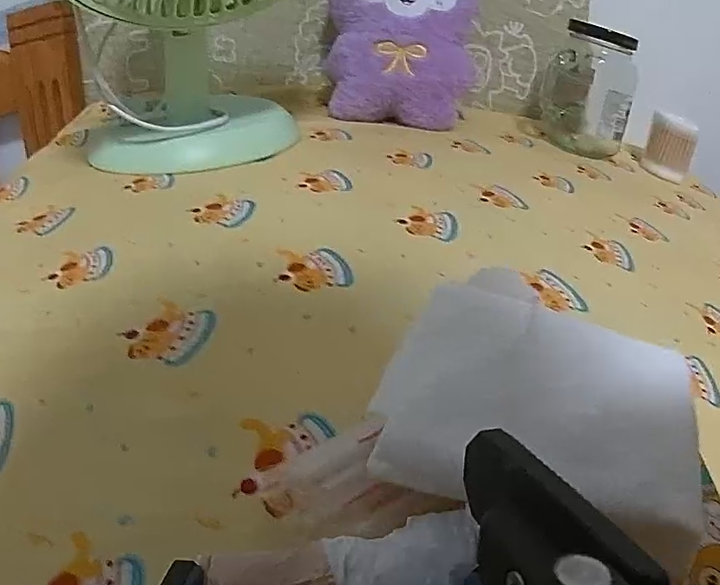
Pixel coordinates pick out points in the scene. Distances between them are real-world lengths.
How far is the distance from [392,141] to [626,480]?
37.4 cm

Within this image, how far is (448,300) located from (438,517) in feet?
0.20

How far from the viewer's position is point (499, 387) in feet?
0.40

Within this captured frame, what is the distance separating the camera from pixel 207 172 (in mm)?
356

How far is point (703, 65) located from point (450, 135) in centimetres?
40.6

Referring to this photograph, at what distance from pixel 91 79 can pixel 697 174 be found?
0.77m

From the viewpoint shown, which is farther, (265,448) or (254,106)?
(254,106)

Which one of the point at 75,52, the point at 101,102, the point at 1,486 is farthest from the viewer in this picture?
the point at 101,102

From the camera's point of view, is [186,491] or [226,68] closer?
[186,491]

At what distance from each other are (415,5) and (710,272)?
32.9 cm

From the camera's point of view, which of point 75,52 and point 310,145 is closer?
point 310,145

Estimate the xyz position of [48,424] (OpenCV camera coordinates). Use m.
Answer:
(-0.107, 0.040, 0.157)

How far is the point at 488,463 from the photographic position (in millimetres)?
91

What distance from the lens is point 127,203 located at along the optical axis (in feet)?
1.01

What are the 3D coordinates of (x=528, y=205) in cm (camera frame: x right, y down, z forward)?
(11.4, -6.4, 35.3)

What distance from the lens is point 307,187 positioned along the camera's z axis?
13.19 inches

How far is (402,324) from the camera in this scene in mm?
221

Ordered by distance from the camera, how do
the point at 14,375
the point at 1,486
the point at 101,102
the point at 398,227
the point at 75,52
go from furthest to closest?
the point at 101,102 > the point at 75,52 > the point at 398,227 > the point at 14,375 > the point at 1,486

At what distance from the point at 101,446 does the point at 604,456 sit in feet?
0.48

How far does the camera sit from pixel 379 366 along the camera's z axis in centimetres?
19.7

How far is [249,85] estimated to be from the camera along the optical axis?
0.56 meters

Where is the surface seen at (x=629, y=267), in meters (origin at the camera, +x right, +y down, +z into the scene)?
(0.164, -0.023, 0.300)

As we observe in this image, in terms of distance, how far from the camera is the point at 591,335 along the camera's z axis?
0.14 meters
